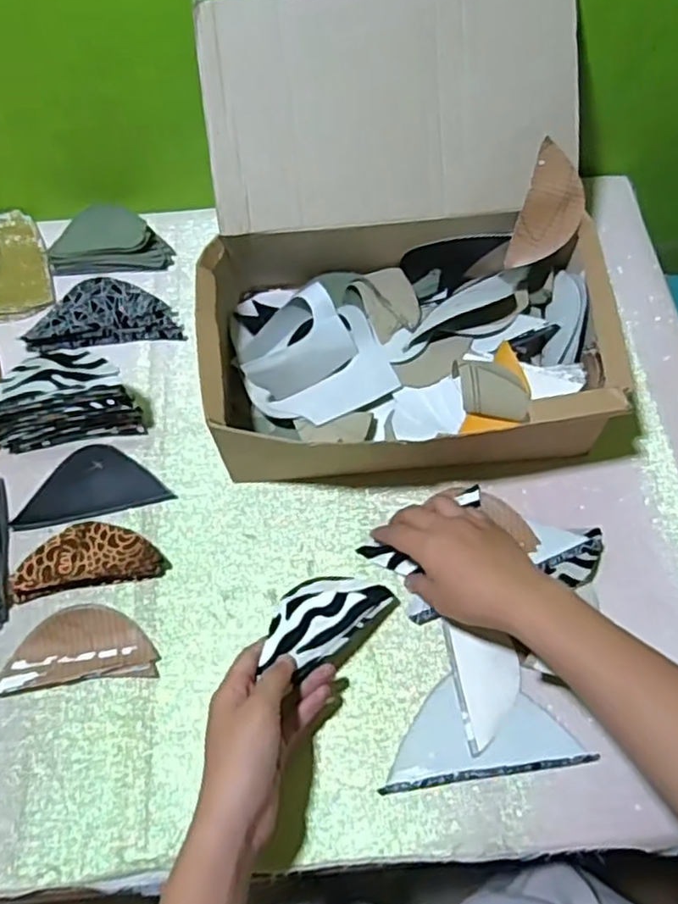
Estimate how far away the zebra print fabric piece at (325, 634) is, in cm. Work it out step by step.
Endpoints: (258, 677), (366, 583)
Physical size ~ 10.6 cm
Size in the image = sqrt((366 - 258)**2 + (677 - 583)**2) = 143 px
Focal length ~ 670 px
Depth = focal length * physical size / size in the image = 670 * 10.6 / 143 = 49.7 cm
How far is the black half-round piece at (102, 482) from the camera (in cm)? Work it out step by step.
Endpoints: (11, 528), (172, 491)
Physical size ~ 14.3 cm
Size in the image = sqrt((172 - 11)**2 + (528 - 491)**2) = 165 px
Depth = focal length * physical size / size in the image = 670 * 14.3 / 165 = 58.1 cm
